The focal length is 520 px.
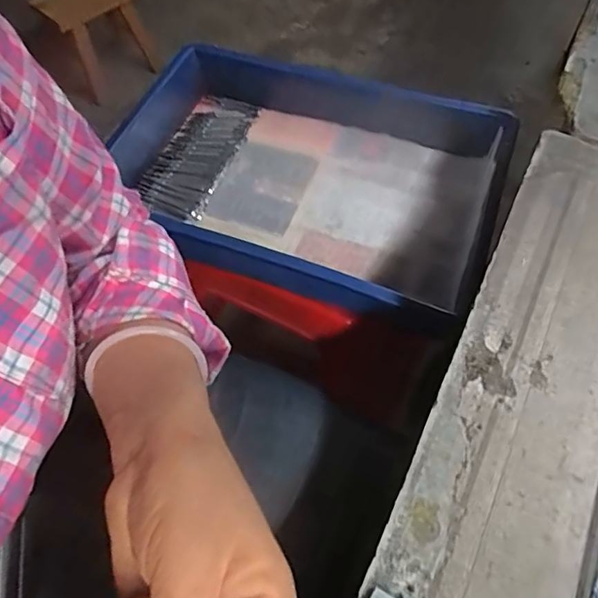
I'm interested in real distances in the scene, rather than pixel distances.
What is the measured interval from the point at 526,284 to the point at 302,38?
139.4 cm

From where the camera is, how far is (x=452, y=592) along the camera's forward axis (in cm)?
27.7

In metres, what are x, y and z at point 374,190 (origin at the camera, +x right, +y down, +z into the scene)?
(0.090, -0.130, 0.611)

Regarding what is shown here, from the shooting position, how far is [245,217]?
613 mm

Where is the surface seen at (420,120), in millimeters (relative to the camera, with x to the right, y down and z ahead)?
(148, -216, 617)

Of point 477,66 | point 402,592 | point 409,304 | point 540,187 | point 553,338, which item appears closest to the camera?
point 402,592

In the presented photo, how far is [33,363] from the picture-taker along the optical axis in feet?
0.80

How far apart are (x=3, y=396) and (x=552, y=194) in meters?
0.40

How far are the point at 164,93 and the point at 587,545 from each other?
2.158 ft

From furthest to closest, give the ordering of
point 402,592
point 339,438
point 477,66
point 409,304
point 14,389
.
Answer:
point 477,66, point 339,438, point 409,304, point 402,592, point 14,389

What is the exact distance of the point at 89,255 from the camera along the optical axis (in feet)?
1.03

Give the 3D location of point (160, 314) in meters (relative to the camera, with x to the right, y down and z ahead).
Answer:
(-0.080, 0.009, 0.302)

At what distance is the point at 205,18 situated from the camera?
168.6 centimetres

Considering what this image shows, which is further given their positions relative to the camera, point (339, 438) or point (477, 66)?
point (477, 66)

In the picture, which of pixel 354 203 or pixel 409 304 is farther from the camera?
pixel 354 203

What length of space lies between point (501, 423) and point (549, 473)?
38 mm

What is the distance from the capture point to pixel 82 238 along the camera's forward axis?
30.3 cm

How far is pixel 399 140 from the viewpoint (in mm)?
645

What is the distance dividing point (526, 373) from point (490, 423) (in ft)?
0.14

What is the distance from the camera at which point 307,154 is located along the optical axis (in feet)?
2.10

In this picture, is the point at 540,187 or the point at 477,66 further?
the point at 477,66

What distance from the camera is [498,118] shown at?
0.58 meters

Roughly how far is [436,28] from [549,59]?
31.8 centimetres
